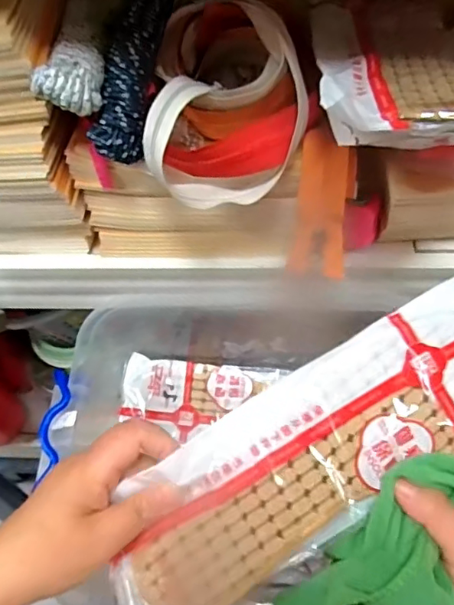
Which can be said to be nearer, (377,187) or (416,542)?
(416,542)

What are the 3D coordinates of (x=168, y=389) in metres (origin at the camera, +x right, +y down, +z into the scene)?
(-0.059, 0.088, 0.556)

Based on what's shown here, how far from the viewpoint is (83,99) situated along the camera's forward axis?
34.2 centimetres

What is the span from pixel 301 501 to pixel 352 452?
4.3 cm

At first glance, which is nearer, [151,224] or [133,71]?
[133,71]

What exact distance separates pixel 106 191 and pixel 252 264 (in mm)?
132

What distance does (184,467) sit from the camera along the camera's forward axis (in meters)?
0.332

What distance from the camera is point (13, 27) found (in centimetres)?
33.2

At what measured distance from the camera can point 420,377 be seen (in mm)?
338

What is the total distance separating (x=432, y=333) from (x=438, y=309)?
0.015 m

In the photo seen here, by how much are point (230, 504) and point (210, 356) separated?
26.1cm

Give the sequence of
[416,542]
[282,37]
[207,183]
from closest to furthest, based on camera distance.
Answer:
[416,542] → [282,37] → [207,183]

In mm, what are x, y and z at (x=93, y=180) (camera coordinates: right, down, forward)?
(-101, -92, 412)

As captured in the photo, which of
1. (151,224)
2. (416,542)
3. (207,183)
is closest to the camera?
(416,542)

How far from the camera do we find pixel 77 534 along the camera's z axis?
30.7cm

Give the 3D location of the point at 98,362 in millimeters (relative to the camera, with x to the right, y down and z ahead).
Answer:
(-131, 61, 558)

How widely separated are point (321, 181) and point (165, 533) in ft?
0.821

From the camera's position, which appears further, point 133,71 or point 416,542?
point 133,71

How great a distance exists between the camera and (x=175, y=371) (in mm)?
564

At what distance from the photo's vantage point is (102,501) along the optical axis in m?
0.325

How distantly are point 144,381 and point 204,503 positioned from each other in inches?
9.30

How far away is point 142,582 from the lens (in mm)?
334

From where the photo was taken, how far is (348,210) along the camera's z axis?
1.435 ft
